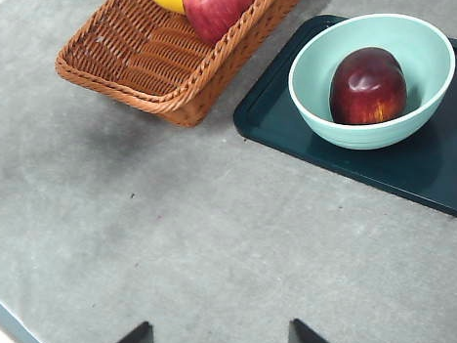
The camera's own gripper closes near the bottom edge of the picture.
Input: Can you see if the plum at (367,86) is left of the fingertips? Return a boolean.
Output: false
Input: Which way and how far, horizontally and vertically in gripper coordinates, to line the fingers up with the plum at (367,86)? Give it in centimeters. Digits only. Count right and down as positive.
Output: 11.0, -5.2
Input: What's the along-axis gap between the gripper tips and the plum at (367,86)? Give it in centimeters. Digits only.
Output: 24.0
